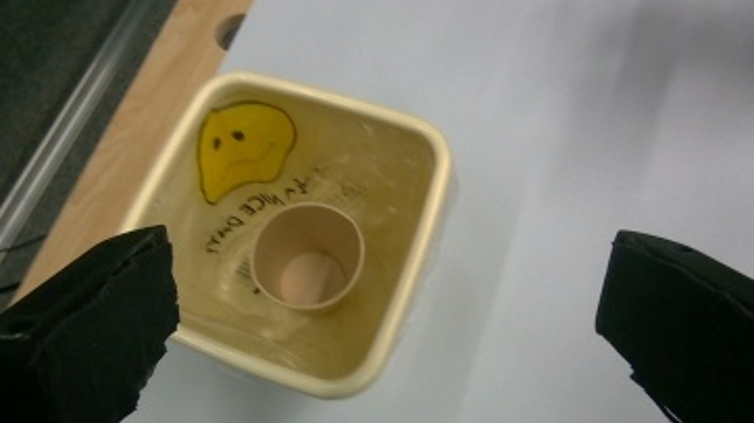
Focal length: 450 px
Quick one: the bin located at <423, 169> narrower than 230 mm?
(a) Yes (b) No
(a)
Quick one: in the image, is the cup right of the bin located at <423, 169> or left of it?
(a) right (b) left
(b)
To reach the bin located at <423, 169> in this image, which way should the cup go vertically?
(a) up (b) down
(a)
